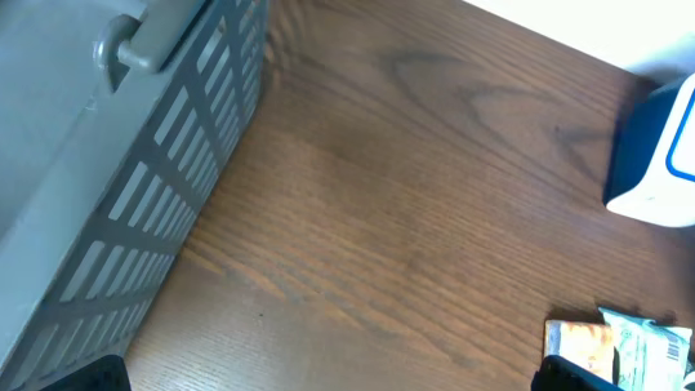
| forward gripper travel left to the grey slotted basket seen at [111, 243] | 85 millimetres |
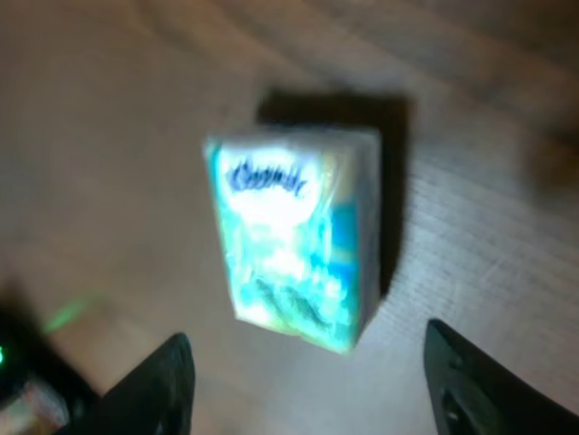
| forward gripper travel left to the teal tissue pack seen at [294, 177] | 34 millimetres |
